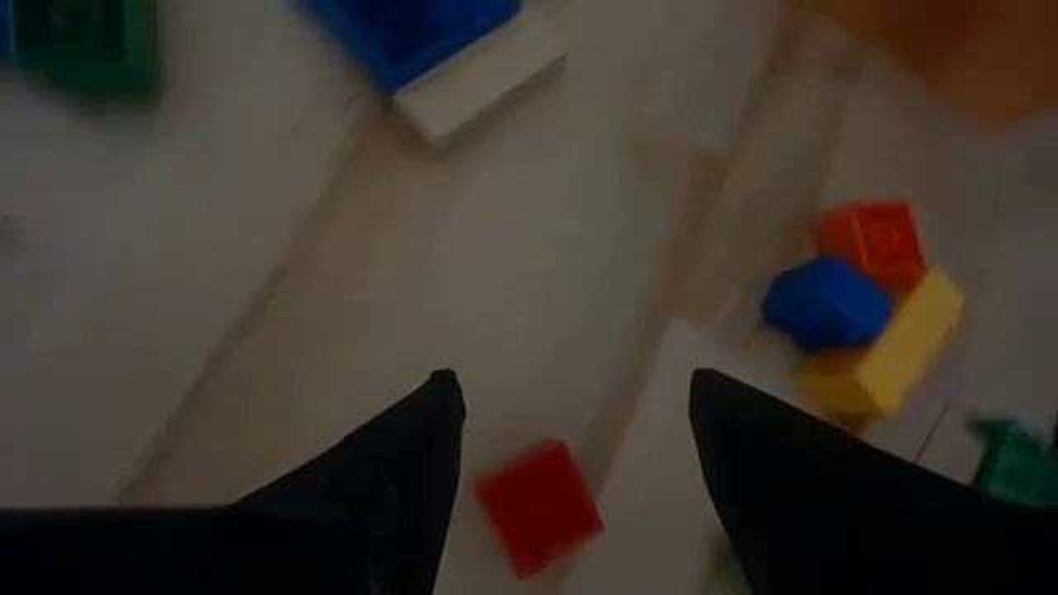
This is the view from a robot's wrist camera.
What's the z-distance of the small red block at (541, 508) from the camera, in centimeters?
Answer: 17.0
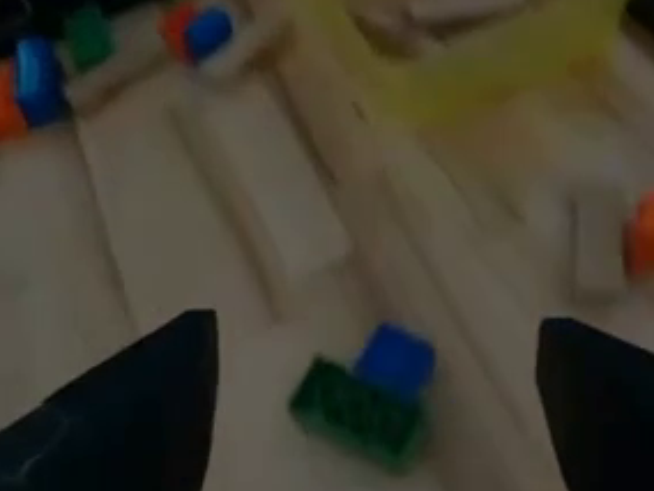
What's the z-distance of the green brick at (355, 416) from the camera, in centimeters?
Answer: 36.2
